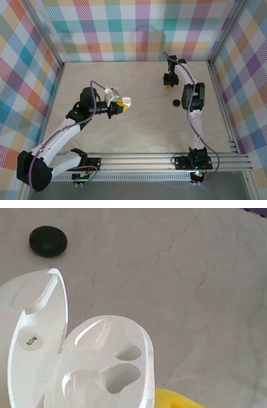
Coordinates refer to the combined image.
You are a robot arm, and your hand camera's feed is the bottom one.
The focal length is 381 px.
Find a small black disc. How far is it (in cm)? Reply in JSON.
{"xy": [47, 241], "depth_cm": 48.2}
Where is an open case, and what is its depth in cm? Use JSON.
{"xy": [101, 399], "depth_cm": 7.2}
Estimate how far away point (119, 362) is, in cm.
8.1
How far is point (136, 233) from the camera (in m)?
0.560
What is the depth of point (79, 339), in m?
0.089
